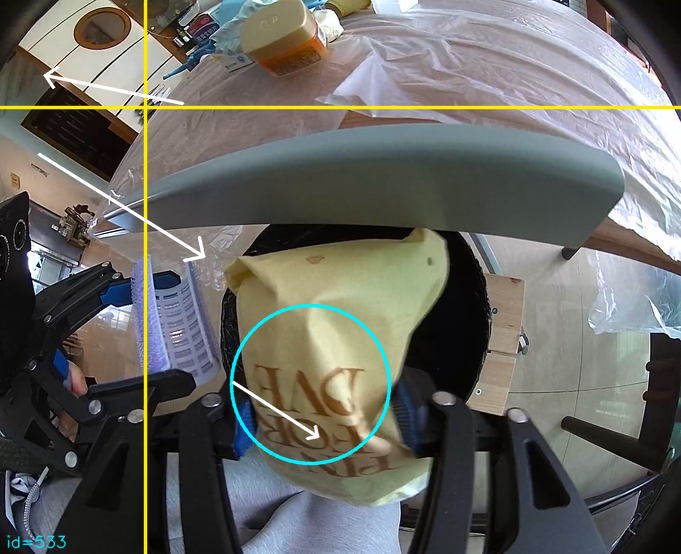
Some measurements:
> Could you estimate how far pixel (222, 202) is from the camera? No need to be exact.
Approx. 108 mm.
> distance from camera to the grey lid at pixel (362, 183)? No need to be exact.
Approx. 78 mm.
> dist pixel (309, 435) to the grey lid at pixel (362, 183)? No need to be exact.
Approx. 84 mm.
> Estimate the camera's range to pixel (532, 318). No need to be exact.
Approx. 691 mm.
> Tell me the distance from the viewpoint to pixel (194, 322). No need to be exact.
Approx. 143 mm.
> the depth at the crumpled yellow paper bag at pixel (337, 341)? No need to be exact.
Approx. 77 mm.
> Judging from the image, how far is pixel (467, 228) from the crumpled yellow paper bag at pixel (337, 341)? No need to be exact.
Approx. 60 mm.
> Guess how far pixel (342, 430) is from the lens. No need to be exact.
Approx. 74 mm.
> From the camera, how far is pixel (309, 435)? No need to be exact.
Approx. 78 mm.
